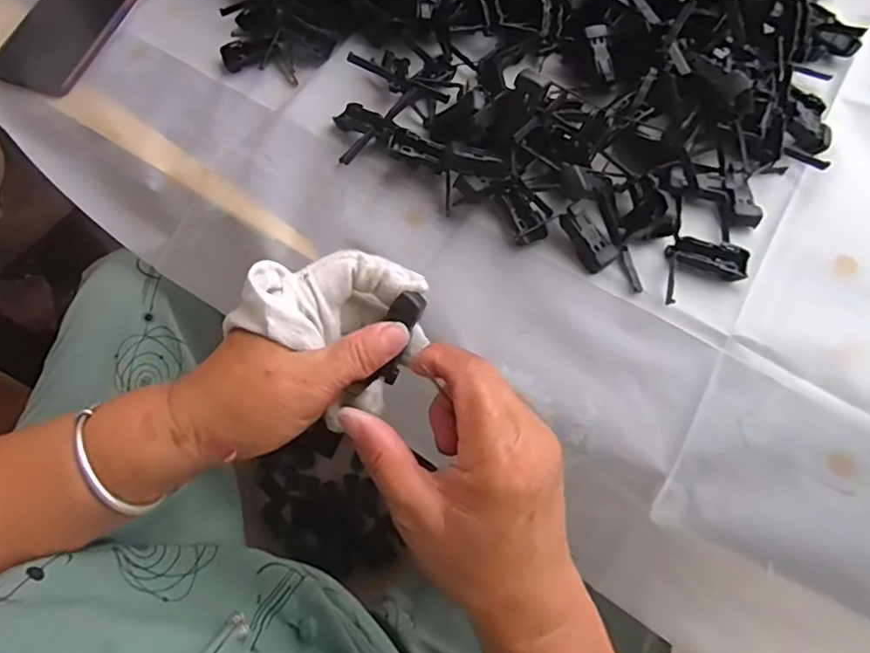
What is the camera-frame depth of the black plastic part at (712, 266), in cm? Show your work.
Opposite edges: (665, 260), (749, 260)
Actual size across the line of sight ≈ 5.7 cm
Size in pixels = 749 − 665 = 84 px
Focal length ≈ 580 px
Distance from the camera = focal length × actual size / size in pixels = 580 × 5.7 / 84 = 39.4 cm
